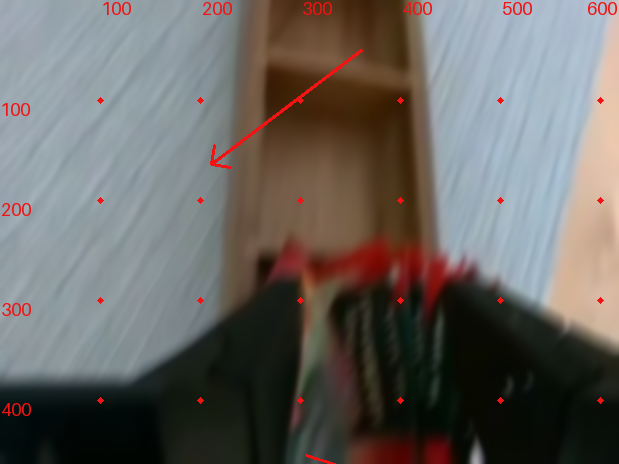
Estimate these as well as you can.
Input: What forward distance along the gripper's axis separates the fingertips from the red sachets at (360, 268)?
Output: 2.6 cm
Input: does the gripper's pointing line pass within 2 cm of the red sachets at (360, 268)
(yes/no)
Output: yes
